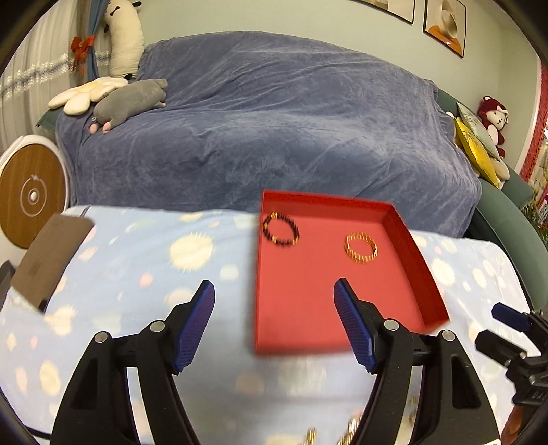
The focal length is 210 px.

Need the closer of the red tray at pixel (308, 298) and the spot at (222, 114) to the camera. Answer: The red tray at pixel (308, 298)
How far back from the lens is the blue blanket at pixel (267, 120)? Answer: Approximately 0.771 metres
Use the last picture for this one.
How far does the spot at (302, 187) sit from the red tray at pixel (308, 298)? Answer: Approximately 0.544 metres
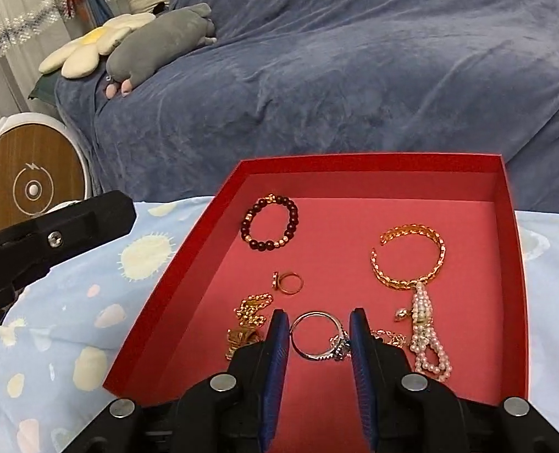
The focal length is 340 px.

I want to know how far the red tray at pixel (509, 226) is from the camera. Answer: Approximately 0.181 metres
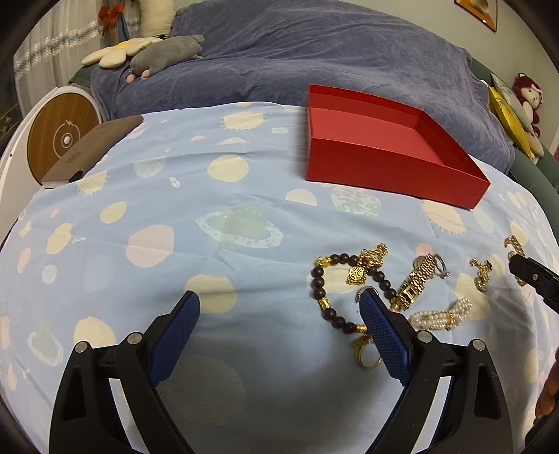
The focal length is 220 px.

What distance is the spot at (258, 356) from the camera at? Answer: Approximately 0.114 metres
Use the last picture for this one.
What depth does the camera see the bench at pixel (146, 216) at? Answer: Approximately 0.175 metres
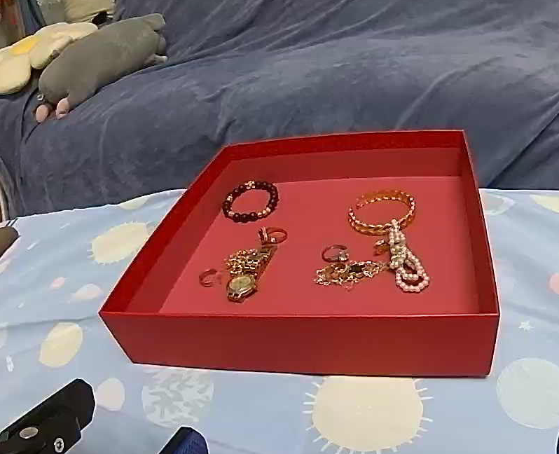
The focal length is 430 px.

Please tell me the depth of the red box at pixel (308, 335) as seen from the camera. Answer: Approximately 0.219 metres
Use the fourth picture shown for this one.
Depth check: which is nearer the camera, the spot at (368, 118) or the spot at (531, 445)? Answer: The spot at (531, 445)
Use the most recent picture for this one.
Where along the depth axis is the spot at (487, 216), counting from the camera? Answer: Approximately 0.335 metres
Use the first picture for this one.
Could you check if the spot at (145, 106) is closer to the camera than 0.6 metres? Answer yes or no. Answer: No
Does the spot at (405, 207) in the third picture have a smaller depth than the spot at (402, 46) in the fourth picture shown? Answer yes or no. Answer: Yes
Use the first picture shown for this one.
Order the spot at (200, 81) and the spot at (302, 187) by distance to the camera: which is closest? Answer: The spot at (302, 187)
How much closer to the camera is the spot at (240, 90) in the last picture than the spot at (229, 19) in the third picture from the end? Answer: 0.250 metres
